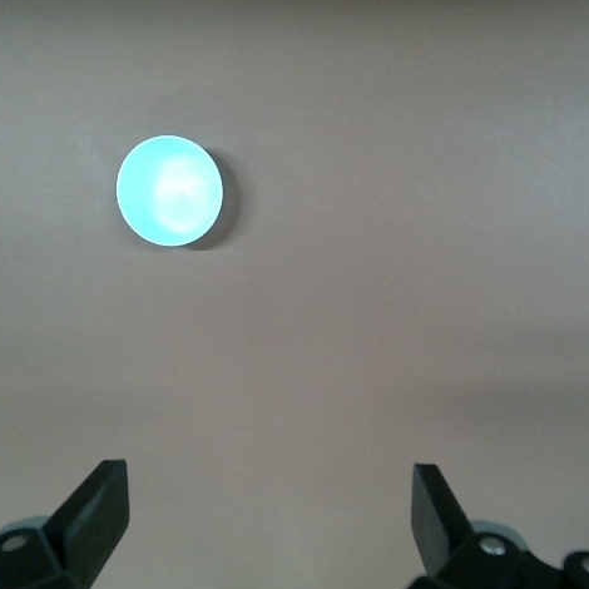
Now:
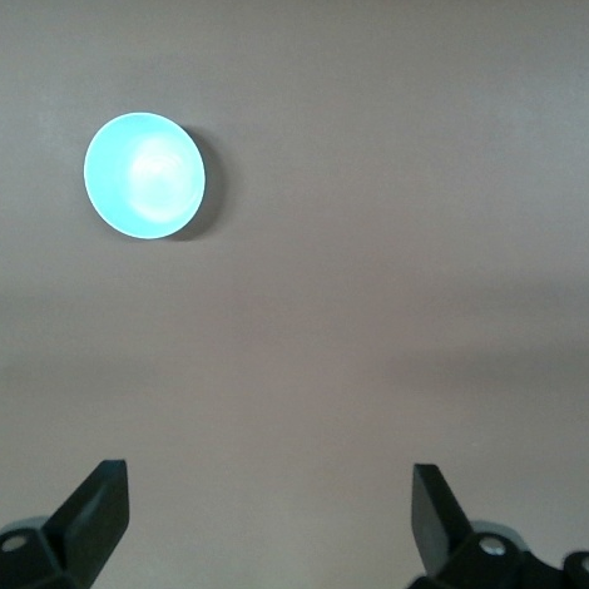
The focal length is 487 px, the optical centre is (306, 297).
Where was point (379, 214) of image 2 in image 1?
[378, 226]
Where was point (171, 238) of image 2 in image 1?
[190, 247]
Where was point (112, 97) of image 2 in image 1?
[142, 123]
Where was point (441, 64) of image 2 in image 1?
[432, 94]
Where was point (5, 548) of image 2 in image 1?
on the gripper
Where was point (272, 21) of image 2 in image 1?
[283, 58]
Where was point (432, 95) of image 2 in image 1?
[424, 121]
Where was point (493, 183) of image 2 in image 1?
[480, 198]
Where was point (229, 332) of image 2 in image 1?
[242, 334]
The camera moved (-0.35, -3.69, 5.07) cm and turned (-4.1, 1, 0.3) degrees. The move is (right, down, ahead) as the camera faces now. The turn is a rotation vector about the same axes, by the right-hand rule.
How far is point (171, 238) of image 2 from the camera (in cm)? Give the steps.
Same point in image 1: (190, 247)
Lens distortion: small
With the camera's turn undone = (190, 247) rotated by (4.1, -1, -0.3) degrees = (179, 212)
Disparity in y = 212 − 238 = -26 px
Pixels from centre = 212 − 297 = -85 px
Depth = (focal length × move down − pixels from centre × move ahead) / disparity = (487 × (-3.69) − (-85) × 5.07) / (-26) = (-1797.03 − (-430.95)) / (-26) = -1366.08 / (-26) = 52.5 cm
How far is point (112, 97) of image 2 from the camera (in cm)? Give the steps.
Same point in image 1: (142, 123)
Lens distortion: small
With the camera's turn undone = (142, 123) rotated by (4.1, -1, -0.3) degrees = (127, 82)
Disparity in x = 127 − 112 = 15 px
Pixels from centre = 127 − 306 = -179 px
Depth = (focal length × move right − pixels from centre × move ahead) / disparity = (487 × (-0.35) − (-179) × 5.07) / 15 = (-170.45 − (-907.53)) / 15 = 737.08 / 15 = 49.1 cm
